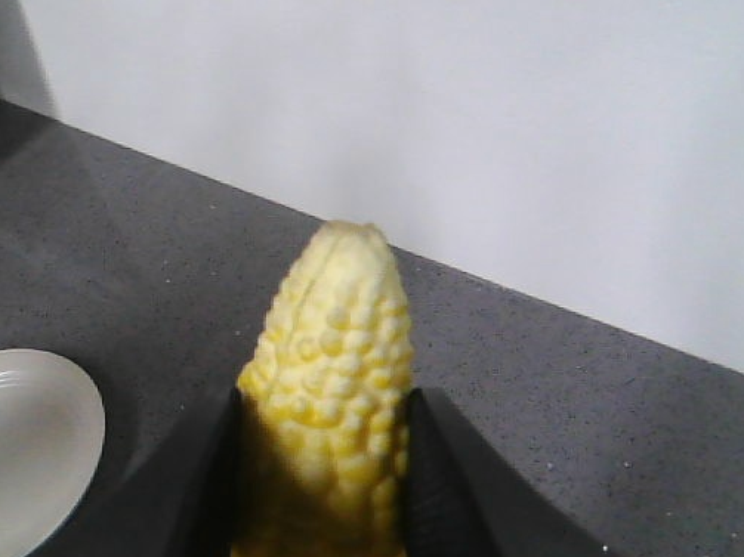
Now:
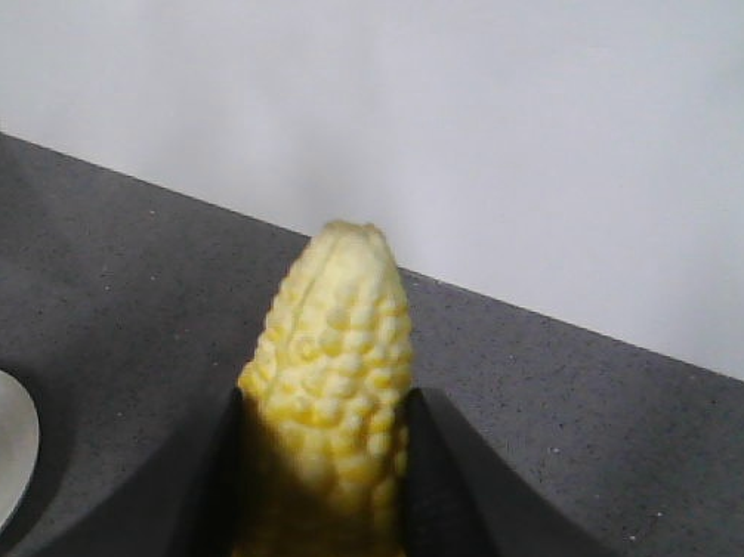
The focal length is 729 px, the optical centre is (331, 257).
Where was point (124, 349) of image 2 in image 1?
[187, 342]
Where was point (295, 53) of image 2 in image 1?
[372, 53]
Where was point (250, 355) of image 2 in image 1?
hidden
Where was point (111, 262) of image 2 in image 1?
[172, 255]
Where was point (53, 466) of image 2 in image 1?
[118, 455]
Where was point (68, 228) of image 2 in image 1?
[129, 220]
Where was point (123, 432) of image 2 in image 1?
hidden
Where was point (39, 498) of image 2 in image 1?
[104, 487]
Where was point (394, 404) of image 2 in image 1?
on the gripper
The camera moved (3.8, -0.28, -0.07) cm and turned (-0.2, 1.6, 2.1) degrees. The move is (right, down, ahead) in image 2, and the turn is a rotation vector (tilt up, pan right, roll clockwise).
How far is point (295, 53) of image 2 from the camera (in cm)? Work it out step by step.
Match in image 1: (372, 53)
Lens distortion: small
Without the rotation = (372, 53) rotated by (0.2, -1.6, -2.1) degrees = (344, 49)
Parallax in x = 344 - 295 = 49 px
Pixels from centre = 344 - 331 = 13 px
Depth = (focal length * move right - pixels from centre * move ahead) / parallax = (729 * 3.8 - 13 * (-0.07)) / 49 = (2770.2 - (-0.91)) / 49 = 2771.11 / 49 = 56.6 cm
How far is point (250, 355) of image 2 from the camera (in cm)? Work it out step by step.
Match in image 1: hidden, so can't triangulate
Depth: about 60.7 cm
